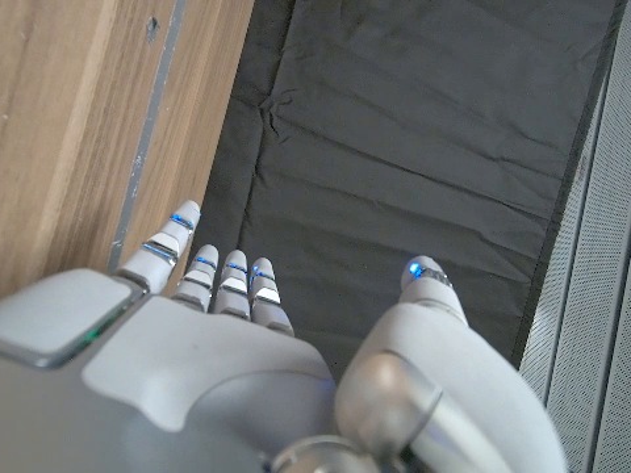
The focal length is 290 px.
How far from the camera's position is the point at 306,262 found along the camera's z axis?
0.634m

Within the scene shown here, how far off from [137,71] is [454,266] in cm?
73.3

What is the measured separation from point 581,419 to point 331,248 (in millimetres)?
1373

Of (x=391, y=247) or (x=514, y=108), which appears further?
(x=514, y=108)

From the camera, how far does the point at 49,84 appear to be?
0.119 m

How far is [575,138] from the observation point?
31.62 inches

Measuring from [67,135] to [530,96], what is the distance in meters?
0.943

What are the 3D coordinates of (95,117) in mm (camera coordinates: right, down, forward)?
(-124, -62, 154)

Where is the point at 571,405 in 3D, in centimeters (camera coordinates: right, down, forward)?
(106.5, 66.0, 132.1)

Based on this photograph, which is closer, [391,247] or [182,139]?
[182,139]

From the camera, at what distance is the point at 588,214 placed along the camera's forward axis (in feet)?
4.823

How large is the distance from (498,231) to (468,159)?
0.600 feet

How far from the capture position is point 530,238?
0.788 m

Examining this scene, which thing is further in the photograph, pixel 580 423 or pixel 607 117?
pixel 607 117

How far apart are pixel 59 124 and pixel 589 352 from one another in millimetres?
1794

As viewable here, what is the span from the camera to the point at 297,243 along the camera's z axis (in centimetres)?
62.6

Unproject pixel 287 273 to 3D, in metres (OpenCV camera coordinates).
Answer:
(-0.064, 0.075, 0.620)

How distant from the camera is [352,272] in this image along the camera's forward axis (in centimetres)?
66.8

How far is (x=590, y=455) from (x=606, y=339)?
0.416 meters

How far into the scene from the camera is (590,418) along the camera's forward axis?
1.247 meters

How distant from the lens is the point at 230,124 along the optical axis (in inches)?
22.50

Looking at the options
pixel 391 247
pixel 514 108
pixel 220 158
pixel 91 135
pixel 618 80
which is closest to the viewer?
pixel 91 135

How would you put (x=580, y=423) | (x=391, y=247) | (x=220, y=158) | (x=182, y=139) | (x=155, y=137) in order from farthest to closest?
1. (x=580, y=423)
2. (x=391, y=247)
3. (x=220, y=158)
4. (x=182, y=139)
5. (x=155, y=137)
